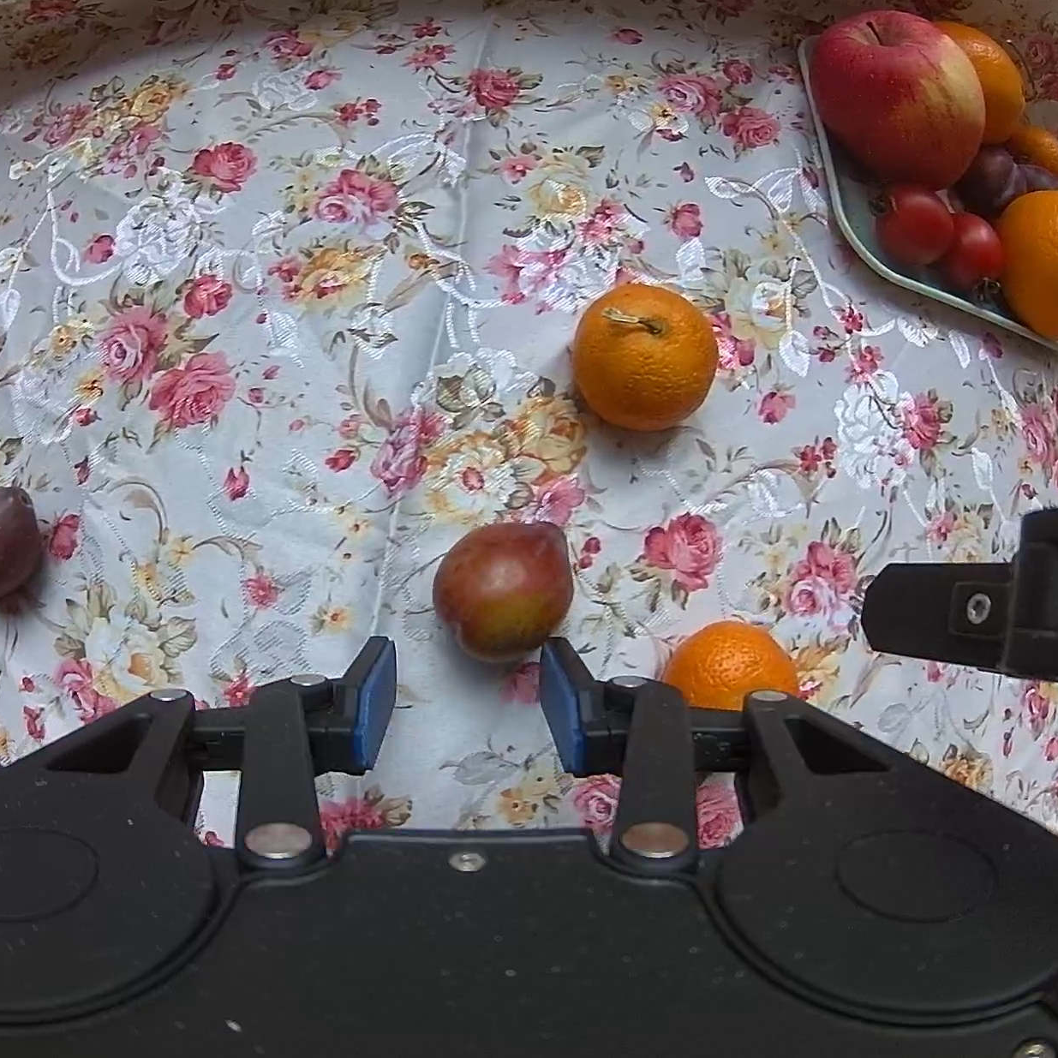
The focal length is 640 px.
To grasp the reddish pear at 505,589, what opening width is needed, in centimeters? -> My estimate is 3.5 centimeters.
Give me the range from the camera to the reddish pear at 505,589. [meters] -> 0.149 meters from the camera.
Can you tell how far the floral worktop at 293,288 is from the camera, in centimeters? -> It's about 19.3 centimeters away.
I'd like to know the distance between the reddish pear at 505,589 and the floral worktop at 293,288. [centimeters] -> They're about 11.9 centimeters apart.
